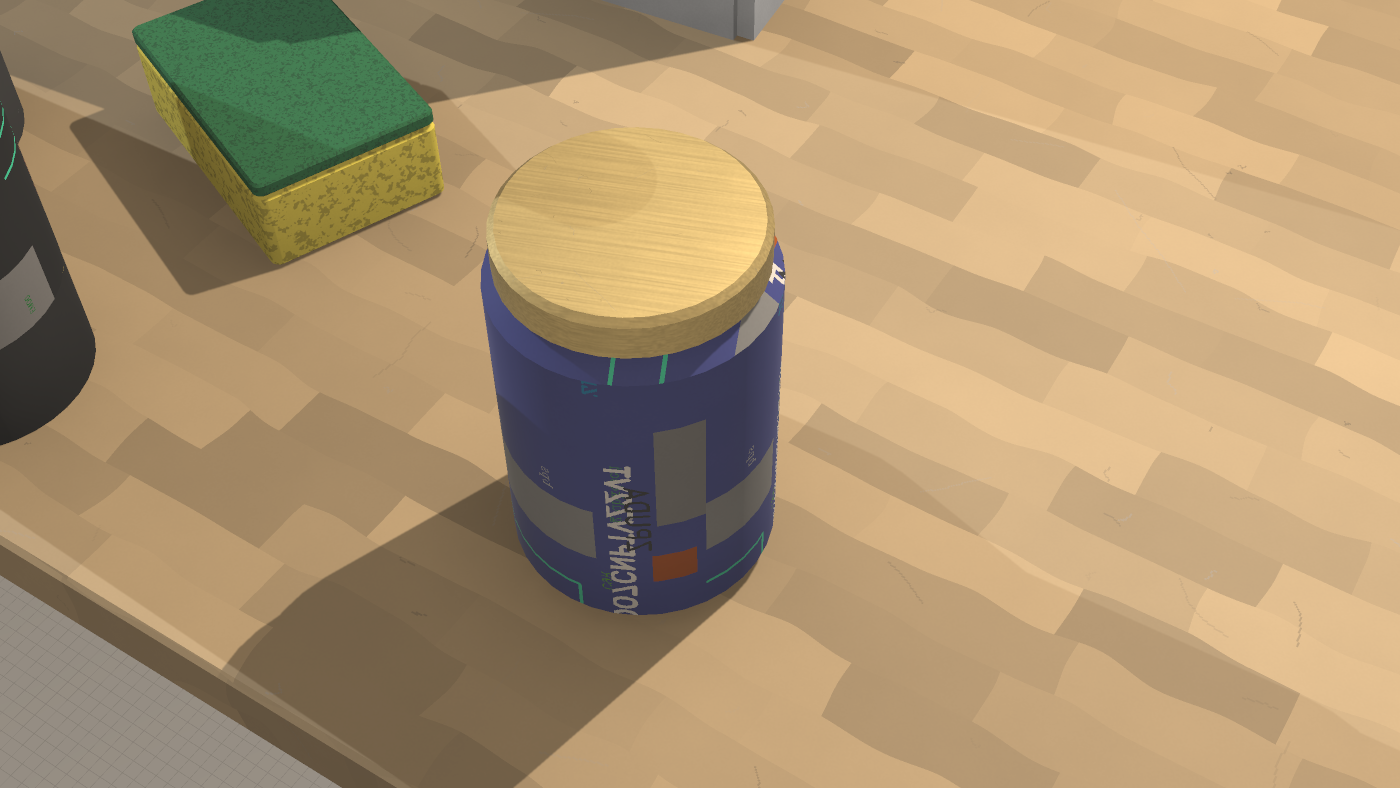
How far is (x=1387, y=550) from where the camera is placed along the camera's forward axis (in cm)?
54.3

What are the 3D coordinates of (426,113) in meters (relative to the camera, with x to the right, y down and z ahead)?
(-0.098, -0.101, 0.621)

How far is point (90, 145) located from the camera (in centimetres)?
67.1

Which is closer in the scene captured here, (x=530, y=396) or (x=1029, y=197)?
(x=530, y=396)

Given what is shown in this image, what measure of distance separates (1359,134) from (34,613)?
3.389 feet

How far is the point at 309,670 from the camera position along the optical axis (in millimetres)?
517

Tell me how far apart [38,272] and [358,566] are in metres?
0.139

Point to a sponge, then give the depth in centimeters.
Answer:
[291, 117], 62.0 centimeters

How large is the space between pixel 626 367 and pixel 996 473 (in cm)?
17.2

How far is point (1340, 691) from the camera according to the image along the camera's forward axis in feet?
1.674

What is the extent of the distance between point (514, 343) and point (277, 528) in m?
0.144

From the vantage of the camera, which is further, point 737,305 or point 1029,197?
point 1029,197

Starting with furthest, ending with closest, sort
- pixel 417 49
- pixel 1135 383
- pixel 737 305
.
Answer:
pixel 417 49
pixel 1135 383
pixel 737 305

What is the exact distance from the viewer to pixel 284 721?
51.0 cm

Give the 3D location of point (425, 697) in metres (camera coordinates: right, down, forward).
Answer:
(-0.081, 0.090, 0.510)

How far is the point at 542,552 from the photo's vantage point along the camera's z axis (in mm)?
519

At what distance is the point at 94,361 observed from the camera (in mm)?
598

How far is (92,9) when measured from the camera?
0.727 metres
